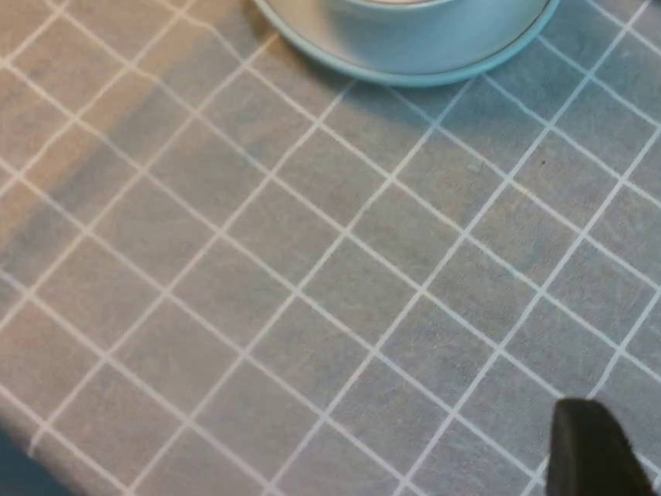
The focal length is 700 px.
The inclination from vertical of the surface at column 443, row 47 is 86°.
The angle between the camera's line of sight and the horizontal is 74°.
